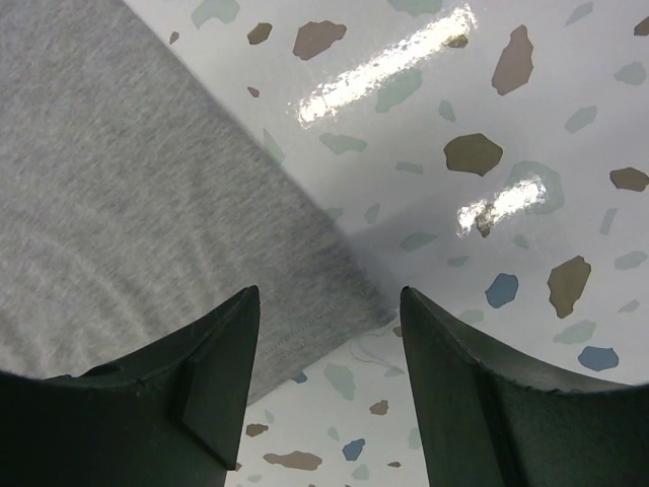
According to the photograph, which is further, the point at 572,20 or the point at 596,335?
the point at 596,335

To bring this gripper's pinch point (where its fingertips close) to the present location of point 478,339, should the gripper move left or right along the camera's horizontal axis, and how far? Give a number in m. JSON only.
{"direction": "right", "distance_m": 0.036}

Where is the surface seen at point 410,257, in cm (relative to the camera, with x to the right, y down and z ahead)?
(3.3, 0.3, 16.8)

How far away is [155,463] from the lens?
6.6cm

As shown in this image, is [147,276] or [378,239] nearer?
[378,239]

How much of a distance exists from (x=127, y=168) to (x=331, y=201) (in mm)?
93

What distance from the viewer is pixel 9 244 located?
0.650ft

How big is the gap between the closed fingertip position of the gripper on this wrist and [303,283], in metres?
0.032

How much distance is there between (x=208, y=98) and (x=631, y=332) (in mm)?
198

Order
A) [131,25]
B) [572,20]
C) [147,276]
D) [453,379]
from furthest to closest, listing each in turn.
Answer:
[147,276] → [131,25] → [572,20] → [453,379]

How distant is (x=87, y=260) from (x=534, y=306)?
0.207 m

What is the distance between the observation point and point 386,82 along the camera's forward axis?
15.0 centimetres

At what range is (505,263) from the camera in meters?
0.163

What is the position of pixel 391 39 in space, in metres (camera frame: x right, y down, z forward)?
(0.022, -0.078, 0.146)

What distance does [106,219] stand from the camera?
18.5 cm

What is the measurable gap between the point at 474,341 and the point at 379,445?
0.130m

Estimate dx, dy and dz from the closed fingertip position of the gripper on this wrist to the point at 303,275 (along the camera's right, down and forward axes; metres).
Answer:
(-0.011, -0.007, 0.028)

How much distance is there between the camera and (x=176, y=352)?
0.280 ft

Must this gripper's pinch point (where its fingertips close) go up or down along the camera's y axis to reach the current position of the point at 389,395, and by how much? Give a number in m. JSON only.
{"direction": "down", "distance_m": 0.051}

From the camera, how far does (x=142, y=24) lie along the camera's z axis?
158mm

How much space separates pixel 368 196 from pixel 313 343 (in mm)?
73

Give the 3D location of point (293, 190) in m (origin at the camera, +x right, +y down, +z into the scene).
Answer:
(-0.016, -0.025, 0.168)

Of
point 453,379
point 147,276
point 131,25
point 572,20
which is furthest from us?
point 147,276

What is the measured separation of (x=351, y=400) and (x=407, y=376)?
30mm

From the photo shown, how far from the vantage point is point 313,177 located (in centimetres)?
16.5

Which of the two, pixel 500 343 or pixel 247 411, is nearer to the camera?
pixel 500 343

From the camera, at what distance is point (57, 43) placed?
0.543 ft
